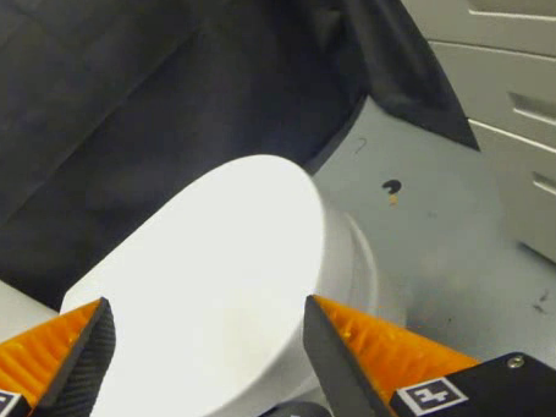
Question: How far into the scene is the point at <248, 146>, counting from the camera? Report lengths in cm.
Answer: It's roughly 108.4 cm from the lens.

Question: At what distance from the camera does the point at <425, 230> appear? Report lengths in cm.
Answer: Roughly 70.4 cm from the viewpoint.

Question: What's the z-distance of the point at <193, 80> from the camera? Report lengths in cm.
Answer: Somewhere near 96.4 cm.

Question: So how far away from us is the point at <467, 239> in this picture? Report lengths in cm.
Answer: Close to 62.6 cm.

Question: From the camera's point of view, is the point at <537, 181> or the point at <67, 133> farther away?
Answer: Looks like the point at <67, 133>.

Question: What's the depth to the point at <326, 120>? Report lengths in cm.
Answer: The depth is 113.2 cm.

